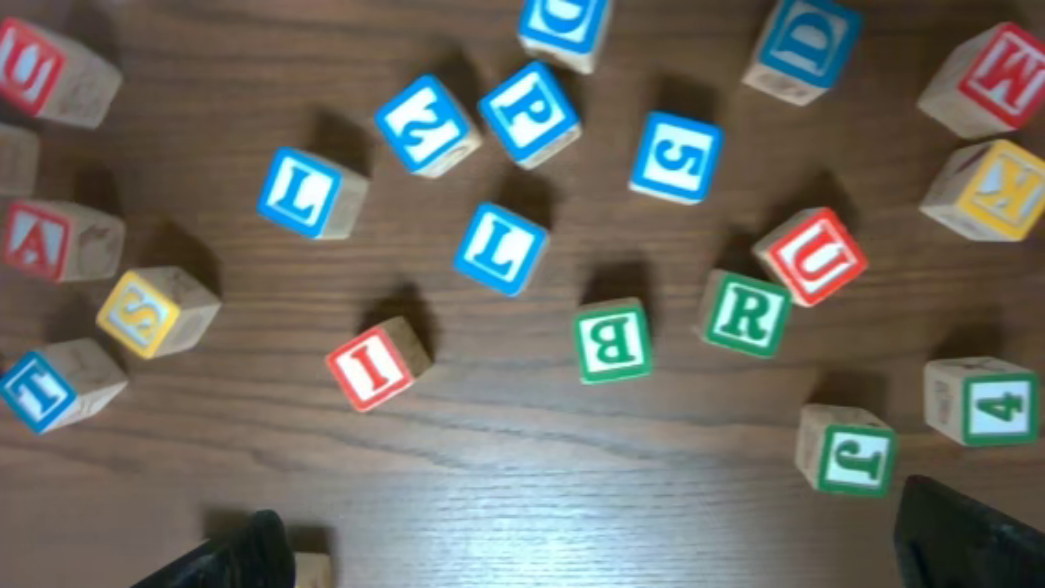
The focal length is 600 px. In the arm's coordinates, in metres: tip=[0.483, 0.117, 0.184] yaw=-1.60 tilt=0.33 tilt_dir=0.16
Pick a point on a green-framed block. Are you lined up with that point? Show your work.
Green-framed block: pixel (613, 347)
Where the gripper would land: (599, 371)
Error right in the image ≈ 0.006 m
Error up in the image ≈ 0.011 m
Image right, in the arm's axes = (cos(yaw), sin(yaw)) = (cos(-1.60), sin(-1.60)) = (-0.029, -1.000)
Image up, in the arm's axes = (-sin(yaw), cos(yaw)) = (1.000, -0.029)
Move = error right × image right + error up × image up = 0.006 × (-0.029, -1.000) + 0.011 × (1.000, -0.029) = (0.011, -0.006) m
Goal = tip + move = (0.483, 0.117) + (0.011, -0.006) = (0.494, 0.111) m
Distance to move = √(0.011² + (-0.006)²) = 0.013 m
Lined up (within 0.02 m)? 0.013 < 0.02, so yes
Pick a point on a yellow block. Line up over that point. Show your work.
Yellow block: pixel (1012, 185)
Where the gripper would land: (599, 371)
Error right in the image ≈ 0.161 m
Error up in the image ≈ 0.077 m
Image right, in the arm's axes = (cos(yaw), sin(yaw)) = (cos(-1.60), sin(-1.60)) = (-0.029, -1.000)
Image up, in the arm's axes = (-sin(yaw), cos(yaw)) = (1.000, -0.029)
Move = error right × image right + error up × image up = 0.161 × (-0.029, -1.000) + 0.077 × (1.000, -0.029) = (0.072, -0.163) m
Goal = tip + move = (0.483, 0.117) + (0.072, -0.163) = (0.555, -0.046) m
Distance to move = √(0.072² + (-0.163)²) = 0.178 m
Lined up to begin with (within 0.02 m)? 0.178 ≥ 0.02, so no
